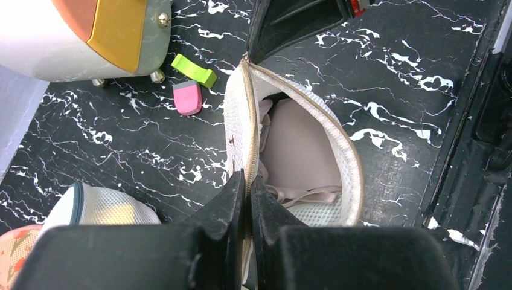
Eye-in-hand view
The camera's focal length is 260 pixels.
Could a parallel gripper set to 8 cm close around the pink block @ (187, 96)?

Yes.

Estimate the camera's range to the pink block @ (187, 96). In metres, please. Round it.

Approx. 0.43 m.

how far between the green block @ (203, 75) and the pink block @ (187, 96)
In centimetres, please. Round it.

Approx. 4 cm.

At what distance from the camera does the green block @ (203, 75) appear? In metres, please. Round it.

Approx. 0.43 m.

